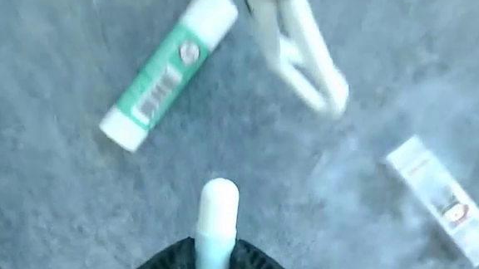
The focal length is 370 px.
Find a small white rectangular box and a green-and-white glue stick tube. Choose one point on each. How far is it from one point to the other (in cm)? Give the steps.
Small white rectangular box: at (442, 198), depth ~ 16.1 cm
Green-and-white glue stick tube: at (168, 78), depth ~ 17.1 cm
Gap in the image plane ~ 13.1 cm
Depth gap = 17.1 - 16.1 = 1.0 cm
Total distance = sqrt(gap in the image plane**2 + depth gap**2) = sqrt(13.1**2 + 1.0**2) = 13.1 cm
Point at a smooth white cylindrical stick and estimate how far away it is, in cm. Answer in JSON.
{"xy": [218, 207], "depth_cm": 11.8}
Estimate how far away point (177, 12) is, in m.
0.186
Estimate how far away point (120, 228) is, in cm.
18.8
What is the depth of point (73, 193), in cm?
19.0
